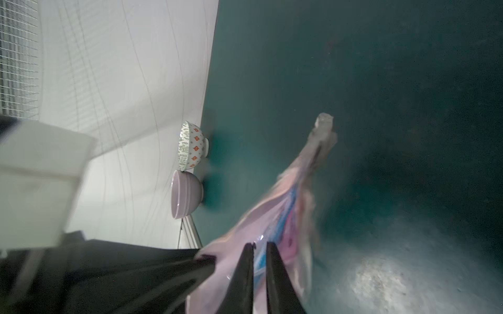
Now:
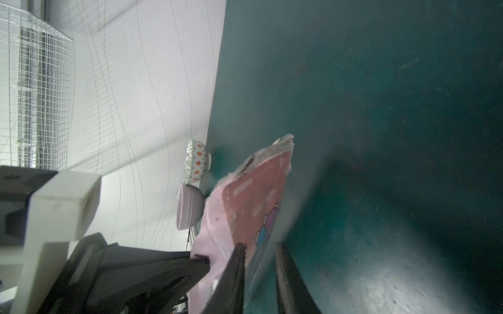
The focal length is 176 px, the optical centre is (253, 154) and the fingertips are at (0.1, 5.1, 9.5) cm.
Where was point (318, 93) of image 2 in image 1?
[357, 73]
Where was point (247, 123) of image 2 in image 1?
[257, 106]
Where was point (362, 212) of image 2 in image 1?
[417, 200]
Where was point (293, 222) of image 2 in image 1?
[325, 213]
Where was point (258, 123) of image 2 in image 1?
[272, 106]
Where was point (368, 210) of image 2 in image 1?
[425, 197]
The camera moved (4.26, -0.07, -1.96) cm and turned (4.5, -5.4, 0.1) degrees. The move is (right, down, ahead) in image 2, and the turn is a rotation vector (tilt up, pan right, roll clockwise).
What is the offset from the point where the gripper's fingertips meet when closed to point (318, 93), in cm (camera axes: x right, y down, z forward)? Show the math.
In image 1: (357, 73)
Lens distortion: small
Corrected for the turn = (357, 73) rotated by (-4.5, 5.4, -0.1) degrees = (377, 85)
Shift in x = 377 - 318 = 59 px
Pixels from centre = 377 - 253 = 124 px
Depth = (focal length × move right - pixels from centre × move ahead) / shift = (176 × 4.26 - 124 × (-1.96)) / 59 = (749.76 - (-243.04)) / 59 = 992.8 / 59 = 16.8 cm
Right of the camera ≈ 6.2 cm
Down from the camera ≈ -5.4 cm
Offset = (right, down, depth) - fingertips = (6.2, -5.4, 16.8) - (0.1, 5.1, 9.5) = (6.1, -10.5, 7.3) cm
Between the fingers? no
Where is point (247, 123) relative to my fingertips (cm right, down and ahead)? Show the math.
In image 1: (257, 106)
Lens distortion: small
Corrected for the turn = (257, 106) rotated by (-4.5, 5.4, -0.1) degrees = (273, 120)
Shift in x = 273 - 247 = 26 px
Pixels from centre = 273 - 253 = 20 px
Depth = (focal length × move right - pixels from centre × move ahead) / shift = (176 × 4.26 - 20 × (-1.96)) / 26 = (749.76 - (-39.2)) / 26 = 788.96 / 26 = 30.3 cm
Right of the camera ≈ -1.0 cm
Down from the camera ≈ -4.9 cm
Offset = (right, down, depth) - fingertips = (-1.0, -4.9, 30.3) - (0.1, 5.1, 9.5) = (-1.1, -10.0, 20.8) cm
Between the fingers? no
